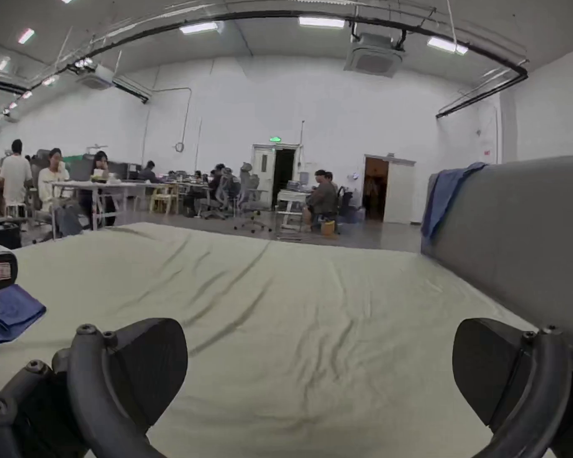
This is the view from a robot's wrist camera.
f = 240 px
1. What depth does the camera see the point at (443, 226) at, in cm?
100.3 cm
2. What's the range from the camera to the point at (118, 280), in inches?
25.7 in
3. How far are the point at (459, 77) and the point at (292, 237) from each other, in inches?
298.7 in
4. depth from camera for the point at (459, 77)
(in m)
5.272 m
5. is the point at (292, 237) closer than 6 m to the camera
Yes
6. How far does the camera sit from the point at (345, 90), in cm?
643.4 cm
